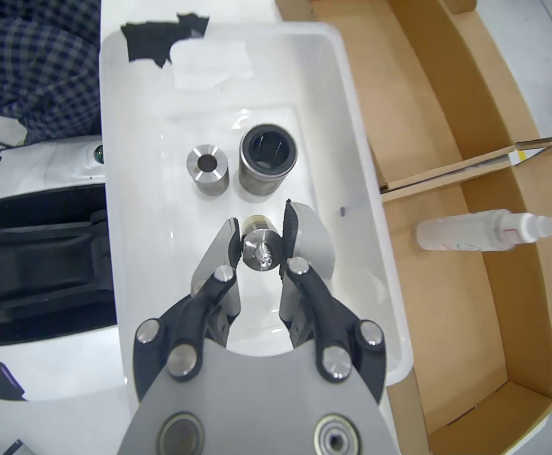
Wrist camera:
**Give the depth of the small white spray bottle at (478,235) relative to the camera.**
I'd estimate 0.182 m.

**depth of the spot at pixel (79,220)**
The depth is 0.544 m.

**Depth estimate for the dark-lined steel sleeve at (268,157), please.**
Roughly 0.217 m.

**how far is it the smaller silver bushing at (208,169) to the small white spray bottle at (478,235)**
approx 0.268 m

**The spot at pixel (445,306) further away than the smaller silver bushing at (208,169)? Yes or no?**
yes

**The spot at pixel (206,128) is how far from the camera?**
It's roughly 0.249 m from the lens.

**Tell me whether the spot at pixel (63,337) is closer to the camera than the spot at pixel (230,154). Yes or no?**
no

